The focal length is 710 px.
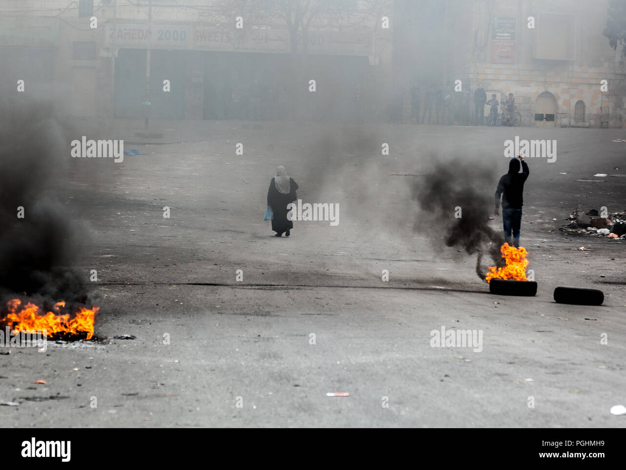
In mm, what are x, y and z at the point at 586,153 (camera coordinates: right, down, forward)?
(8613, -2545, 22314)

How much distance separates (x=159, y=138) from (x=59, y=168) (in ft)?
56.5

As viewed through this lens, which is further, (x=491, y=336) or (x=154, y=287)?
(x=154, y=287)

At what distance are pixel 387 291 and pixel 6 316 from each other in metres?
4.09

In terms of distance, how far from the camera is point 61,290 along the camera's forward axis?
6367mm

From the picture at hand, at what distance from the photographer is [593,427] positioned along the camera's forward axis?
12.3 ft

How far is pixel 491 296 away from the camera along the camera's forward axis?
26.7 ft

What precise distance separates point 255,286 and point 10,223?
105 inches

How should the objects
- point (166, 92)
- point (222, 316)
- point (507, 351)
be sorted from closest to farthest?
point (507, 351) → point (222, 316) → point (166, 92)

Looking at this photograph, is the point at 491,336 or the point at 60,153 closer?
the point at 491,336

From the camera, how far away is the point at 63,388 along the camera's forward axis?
427 centimetres

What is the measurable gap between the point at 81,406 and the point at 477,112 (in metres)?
27.6

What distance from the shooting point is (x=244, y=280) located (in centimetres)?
837

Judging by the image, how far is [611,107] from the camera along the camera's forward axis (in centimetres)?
3516

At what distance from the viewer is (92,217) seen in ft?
44.3

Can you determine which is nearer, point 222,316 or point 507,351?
point 507,351

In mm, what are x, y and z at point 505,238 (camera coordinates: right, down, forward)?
(2675, 44, 9875)

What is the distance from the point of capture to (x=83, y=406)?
398cm

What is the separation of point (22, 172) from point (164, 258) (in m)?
3.02

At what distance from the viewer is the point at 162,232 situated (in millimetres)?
12602

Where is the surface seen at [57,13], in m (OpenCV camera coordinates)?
(-11.08, -9.59, 30.74)

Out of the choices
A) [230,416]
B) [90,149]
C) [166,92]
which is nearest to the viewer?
[230,416]
